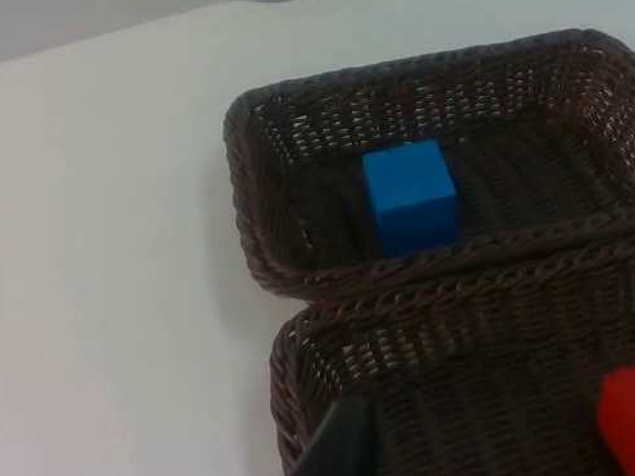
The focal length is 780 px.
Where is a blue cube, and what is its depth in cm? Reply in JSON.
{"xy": [411, 188], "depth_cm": 47.6}
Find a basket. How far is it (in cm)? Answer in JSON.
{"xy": [567, 147], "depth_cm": 57.7}
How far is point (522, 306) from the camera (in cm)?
44.4
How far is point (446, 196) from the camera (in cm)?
47.2
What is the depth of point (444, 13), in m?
0.726
